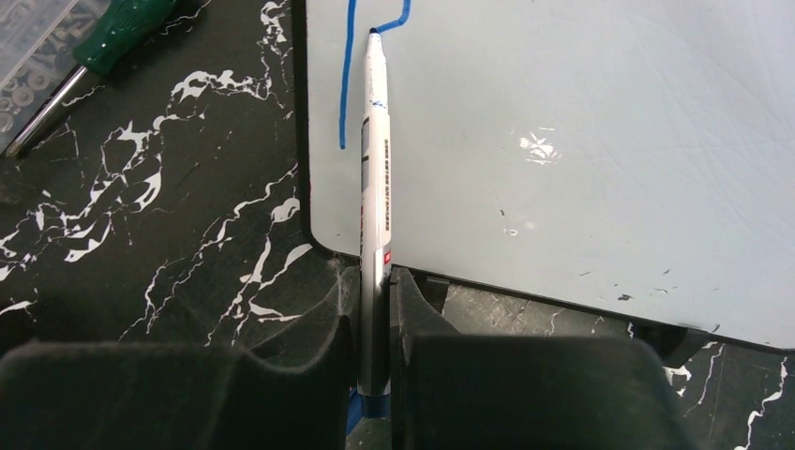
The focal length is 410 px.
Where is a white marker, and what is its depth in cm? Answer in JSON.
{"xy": [375, 169], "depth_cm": 13.4}
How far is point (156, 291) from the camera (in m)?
0.25
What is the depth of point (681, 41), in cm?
12.6
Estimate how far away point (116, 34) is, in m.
0.25
